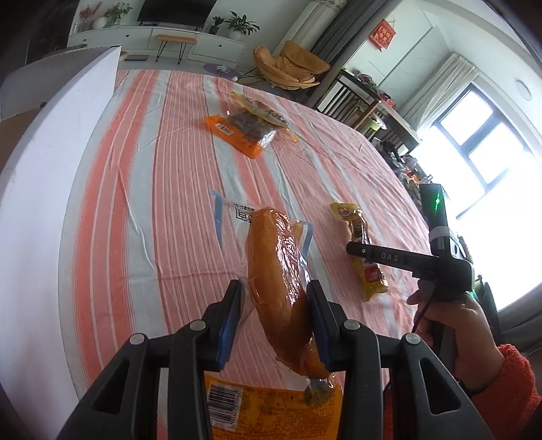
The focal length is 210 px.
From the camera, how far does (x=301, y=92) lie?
2147 mm

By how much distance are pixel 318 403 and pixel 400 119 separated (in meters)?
2.640

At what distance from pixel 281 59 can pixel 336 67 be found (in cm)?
67.2

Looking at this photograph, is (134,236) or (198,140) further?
(198,140)

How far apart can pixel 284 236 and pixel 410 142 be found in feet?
11.171

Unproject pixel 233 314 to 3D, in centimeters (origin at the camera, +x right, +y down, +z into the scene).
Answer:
(-1.9, 3.9, 9.3)

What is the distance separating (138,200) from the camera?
6.97 inches

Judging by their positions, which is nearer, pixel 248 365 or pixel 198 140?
pixel 248 365

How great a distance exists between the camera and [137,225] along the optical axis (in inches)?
6.50

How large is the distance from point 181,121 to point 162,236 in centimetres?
20.7

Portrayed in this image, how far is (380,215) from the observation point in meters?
0.419

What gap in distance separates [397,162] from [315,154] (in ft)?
2.716

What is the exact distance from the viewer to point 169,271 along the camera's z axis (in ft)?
0.529

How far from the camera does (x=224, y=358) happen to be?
67mm

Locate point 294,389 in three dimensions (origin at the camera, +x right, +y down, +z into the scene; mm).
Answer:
(19, 146, 154)

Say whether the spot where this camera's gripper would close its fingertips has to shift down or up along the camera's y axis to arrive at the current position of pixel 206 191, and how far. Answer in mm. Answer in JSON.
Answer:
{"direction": "up", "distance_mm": 82}

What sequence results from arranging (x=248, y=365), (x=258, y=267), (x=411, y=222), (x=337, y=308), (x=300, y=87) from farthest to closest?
1. (x=300, y=87)
2. (x=411, y=222)
3. (x=248, y=365)
4. (x=258, y=267)
5. (x=337, y=308)

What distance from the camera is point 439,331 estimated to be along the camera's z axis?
0.499ft

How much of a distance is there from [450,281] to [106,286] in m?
0.301

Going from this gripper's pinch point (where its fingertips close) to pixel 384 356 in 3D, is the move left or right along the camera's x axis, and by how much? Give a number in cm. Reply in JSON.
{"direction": "right", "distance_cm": 4.3}

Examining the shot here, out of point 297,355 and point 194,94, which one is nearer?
point 297,355

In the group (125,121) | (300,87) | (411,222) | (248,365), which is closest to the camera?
(248,365)

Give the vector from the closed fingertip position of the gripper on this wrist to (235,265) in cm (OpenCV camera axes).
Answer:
(-3.6, -0.4, 6.7)

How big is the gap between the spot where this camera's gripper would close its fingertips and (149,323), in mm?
103

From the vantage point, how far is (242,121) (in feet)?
1.065

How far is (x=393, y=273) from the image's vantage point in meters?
0.328

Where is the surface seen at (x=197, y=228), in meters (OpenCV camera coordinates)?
(-0.075, -0.005, 0.197)
